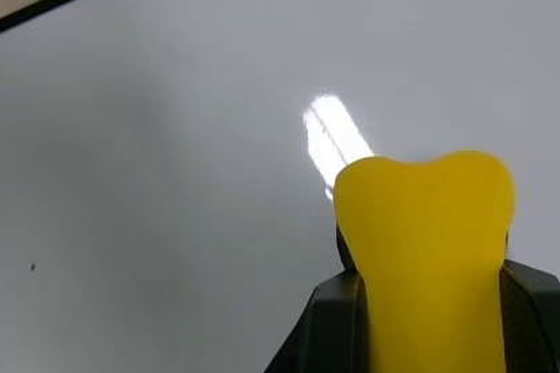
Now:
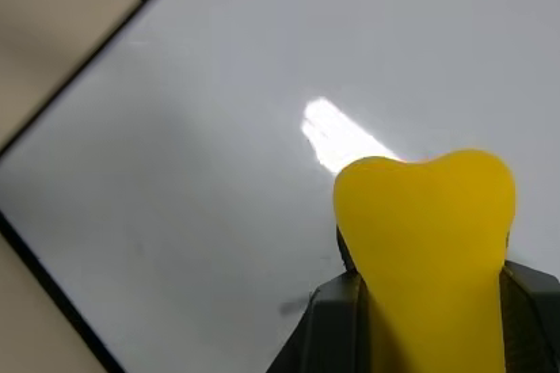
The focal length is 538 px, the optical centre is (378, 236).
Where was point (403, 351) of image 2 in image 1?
moved
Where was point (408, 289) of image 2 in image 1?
moved
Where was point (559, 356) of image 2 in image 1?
on the gripper
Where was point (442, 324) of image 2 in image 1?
moved
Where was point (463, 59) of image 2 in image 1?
hidden
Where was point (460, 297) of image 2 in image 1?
moved
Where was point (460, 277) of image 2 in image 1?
moved
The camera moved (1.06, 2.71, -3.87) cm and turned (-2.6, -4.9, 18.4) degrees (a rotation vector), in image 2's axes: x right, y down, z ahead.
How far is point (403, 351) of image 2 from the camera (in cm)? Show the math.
In image 1: it moved, so can't triangulate
Depth by eye ≈ 9.2 cm
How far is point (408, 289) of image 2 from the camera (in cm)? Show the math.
In image 1: it moved, so can't triangulate
Depth by eye ≈ 9.4 cm
